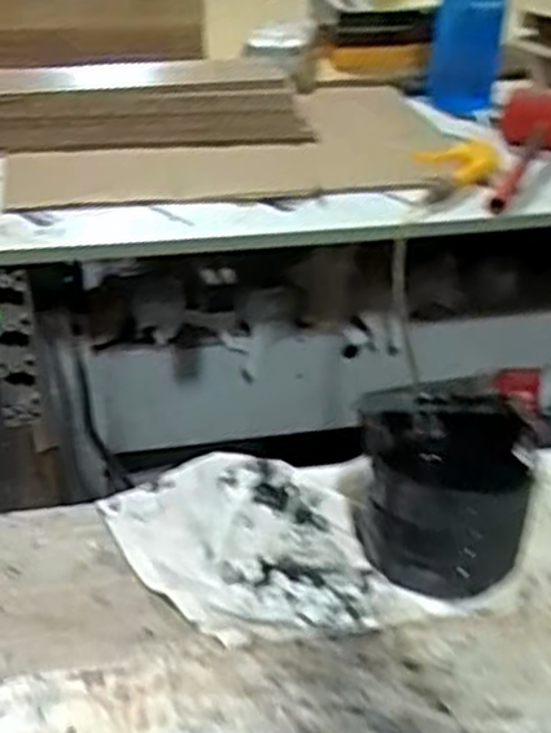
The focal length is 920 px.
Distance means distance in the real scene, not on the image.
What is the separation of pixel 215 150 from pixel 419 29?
0.48m

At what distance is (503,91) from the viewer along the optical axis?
1549 millimetres

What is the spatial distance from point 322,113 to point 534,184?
464mm

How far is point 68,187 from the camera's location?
139.8 cm

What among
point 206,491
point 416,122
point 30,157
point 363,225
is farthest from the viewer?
point 416,122

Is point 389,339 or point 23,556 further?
point 389,339

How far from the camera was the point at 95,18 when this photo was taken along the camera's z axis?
1.71 metres

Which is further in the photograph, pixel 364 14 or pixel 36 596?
pixel 364 14

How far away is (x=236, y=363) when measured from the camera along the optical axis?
1.60 meters

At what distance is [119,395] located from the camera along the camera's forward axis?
1.59m

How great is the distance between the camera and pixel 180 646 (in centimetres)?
53.0

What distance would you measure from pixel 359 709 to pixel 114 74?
1167 millimetres

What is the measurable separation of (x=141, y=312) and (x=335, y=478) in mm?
907

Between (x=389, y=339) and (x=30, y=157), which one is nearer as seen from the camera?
(x=30, y=157)

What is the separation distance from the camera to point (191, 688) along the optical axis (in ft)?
1.65

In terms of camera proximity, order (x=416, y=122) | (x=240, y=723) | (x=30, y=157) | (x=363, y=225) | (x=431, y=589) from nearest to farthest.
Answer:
(x=240, y=723)
(x=431, y=589)
(x=363, y=225)
(x=30, y=157)
(x=416, y=122)

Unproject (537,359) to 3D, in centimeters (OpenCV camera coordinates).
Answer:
(45.9, -1.1, 165.8)

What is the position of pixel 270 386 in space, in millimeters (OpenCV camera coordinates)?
(-10, 36, 1627)

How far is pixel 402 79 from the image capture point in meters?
1.60

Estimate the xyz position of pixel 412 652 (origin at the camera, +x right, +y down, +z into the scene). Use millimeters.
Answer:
(80, 167, 535)

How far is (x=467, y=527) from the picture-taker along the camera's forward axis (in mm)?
542

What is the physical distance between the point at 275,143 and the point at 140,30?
531mm

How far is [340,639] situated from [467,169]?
2.795ft
